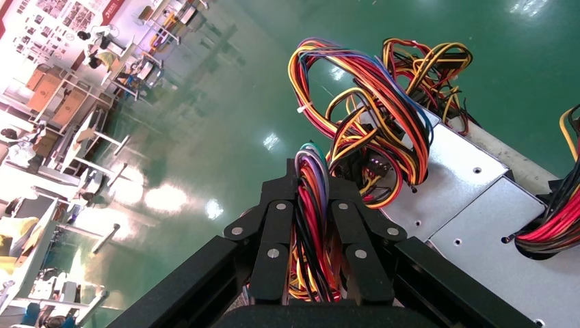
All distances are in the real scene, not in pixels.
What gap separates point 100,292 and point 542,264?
3798 millimetres

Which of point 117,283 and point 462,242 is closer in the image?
point 462,242

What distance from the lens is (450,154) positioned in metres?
0.229

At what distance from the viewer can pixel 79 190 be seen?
4.493m

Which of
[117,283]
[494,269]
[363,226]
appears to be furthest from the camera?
[117,283]

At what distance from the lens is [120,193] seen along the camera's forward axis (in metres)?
4.044

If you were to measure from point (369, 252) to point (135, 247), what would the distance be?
350.5 centimetres

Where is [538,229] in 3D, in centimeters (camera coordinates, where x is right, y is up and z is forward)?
(14.3, -3.6, 17.0)

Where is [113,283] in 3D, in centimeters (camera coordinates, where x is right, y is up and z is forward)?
(-180.1, -119.3, 301.4)

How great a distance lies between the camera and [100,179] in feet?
15.417

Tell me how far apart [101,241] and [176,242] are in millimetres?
1616

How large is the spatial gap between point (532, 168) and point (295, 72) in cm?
22.2

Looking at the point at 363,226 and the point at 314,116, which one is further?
the point at 314,116

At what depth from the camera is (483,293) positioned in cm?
8.1

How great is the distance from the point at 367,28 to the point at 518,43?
1004 mm

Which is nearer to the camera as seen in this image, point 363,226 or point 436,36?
point 363,226

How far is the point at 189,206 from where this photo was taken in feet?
9.200

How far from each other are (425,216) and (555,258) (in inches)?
2.96

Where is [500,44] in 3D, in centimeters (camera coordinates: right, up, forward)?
(99.0, 58.2, 139.0)

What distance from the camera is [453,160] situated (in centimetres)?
22.5

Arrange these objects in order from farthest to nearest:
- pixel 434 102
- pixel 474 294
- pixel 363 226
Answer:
pixel 434 102
pixel 363 226
pixel 474 294

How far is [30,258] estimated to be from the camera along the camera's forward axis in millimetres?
2639

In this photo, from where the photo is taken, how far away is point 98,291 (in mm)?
3092
